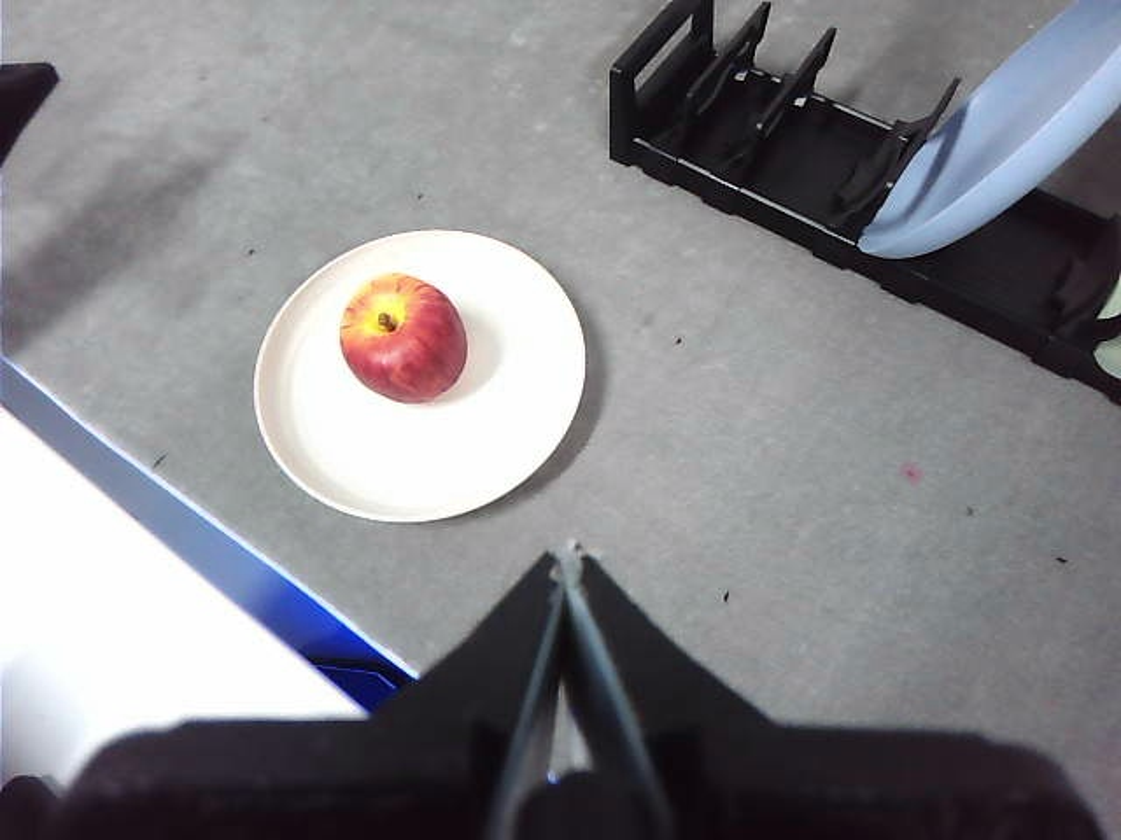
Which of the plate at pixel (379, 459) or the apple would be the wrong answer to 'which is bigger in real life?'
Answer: The apple
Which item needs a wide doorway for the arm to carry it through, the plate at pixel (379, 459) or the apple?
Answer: The plate
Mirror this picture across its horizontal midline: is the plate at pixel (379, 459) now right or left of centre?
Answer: Left
